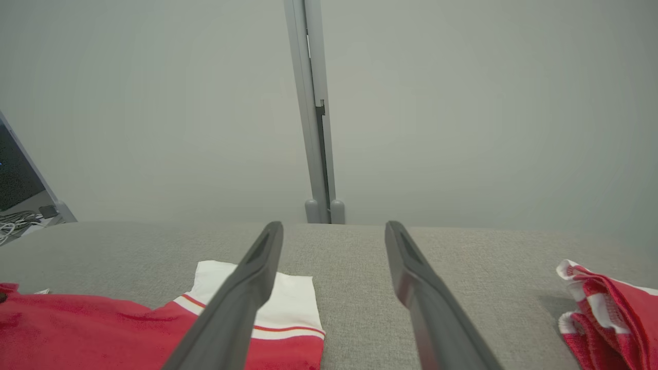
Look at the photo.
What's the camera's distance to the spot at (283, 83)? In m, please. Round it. Close to 0.58 m.
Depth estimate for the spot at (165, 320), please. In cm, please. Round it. It's roughly 24 cm from the lens.
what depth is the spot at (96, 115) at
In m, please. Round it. Around 0.70 m.
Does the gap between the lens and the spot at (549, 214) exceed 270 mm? yes
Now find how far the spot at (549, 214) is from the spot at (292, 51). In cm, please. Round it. My estimate is 73 cm.
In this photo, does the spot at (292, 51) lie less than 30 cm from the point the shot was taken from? no
